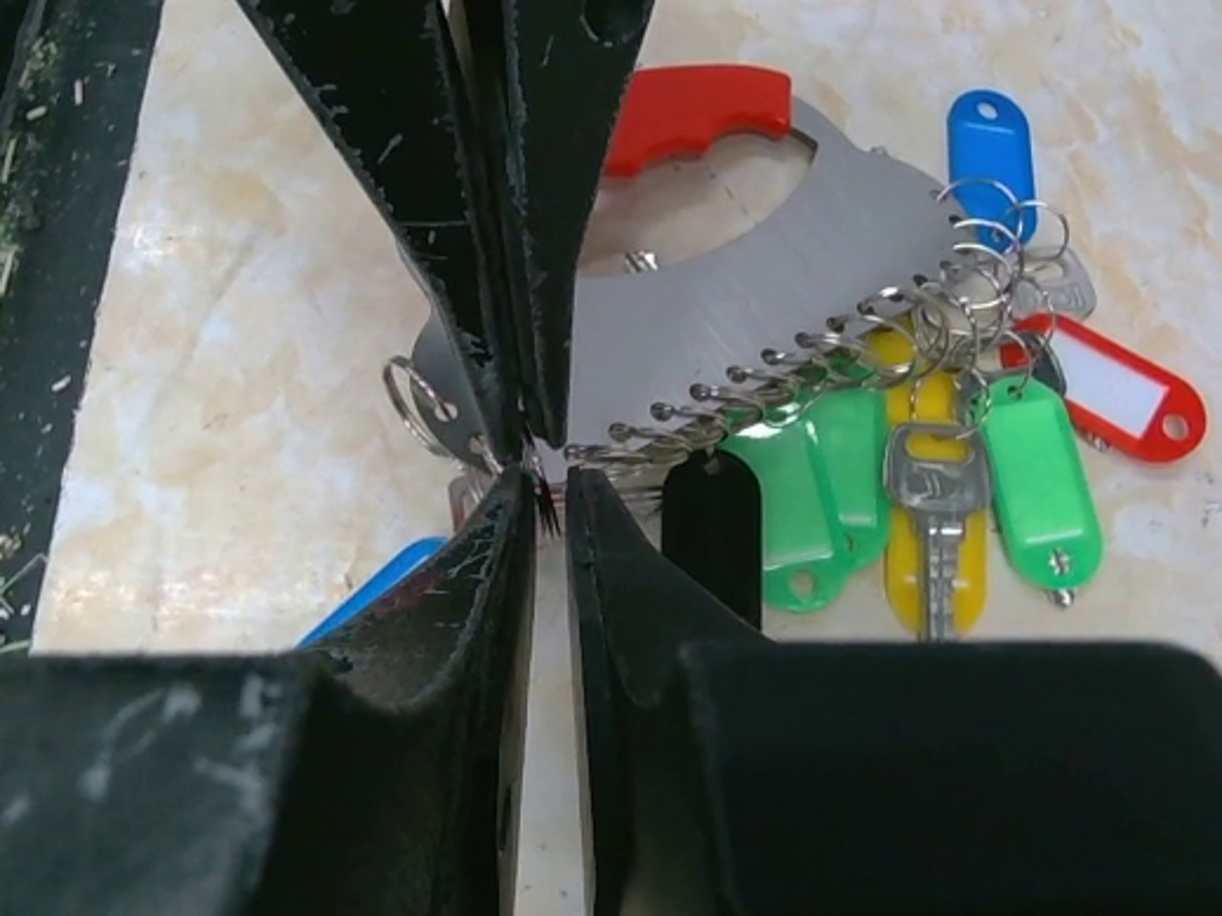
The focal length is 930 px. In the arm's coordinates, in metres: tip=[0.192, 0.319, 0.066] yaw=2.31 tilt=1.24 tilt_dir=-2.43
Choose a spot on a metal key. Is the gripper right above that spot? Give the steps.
Metal key: at (942, 493)
Spot straight below the gripper: (535, 549)
Offset right in the image ≈ 0.091 m
Offset up in the image ≈ 0.012 m
Image right, in the arm's axes = (cos(yaw), sin(yaw)) = (cos(2.31), sin(2.31)) = (-0.674, 0.739)
Image up, in the arm's axes = (-sin(yaw), cos(yaw)) = (-0.739, -0.674)
Move = offset right · image right + offset up · image up = 0.091 · (-0.674, 0.739) + 0.012 · (-0.739, -0.674) = (-0.070, 0.059) m
Target = tip + move = (0.192, 0.319) + (-0.070, 0.059) = (0.122, 0.378) m
Length of the move = √((-0.070)² + 0.059²) = 0.092 m
Lined up (within 0.02 m)? 0.092 ≥ 0.02, so no
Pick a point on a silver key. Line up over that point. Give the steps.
Silver key: at (1063, 276)
Spot straight below the gripper: (535, 549)
Offset right in the image ≈ 0.133 m
Offset up in the image ≈ 0.070 m
Image right, in the arm's axes = (cos(yaw), sin(yaw)) = (cos(2.31), sin(2.31)) = (-0.674, 0.739)
Image up, in the arm's axes = (-sin(yaw), cos(yaw)) = (-0.739, -0.674)
Move = offset right · image right + offset up · image up = 0.133 · (-0.674, 0.739) + 0.070 · (-0.739, -0.674) = (-0.141, 0.051) m
Target = tip + move = (0.192, 0.319) + (-0.141, 0.051) = (0.051, 0.370) m
Length of the move = √((-0.141)² + 0.051²) = 0.150 m
Lined up to begin with (within 0.02 m)? 0.150 ≥ 0.02, so no
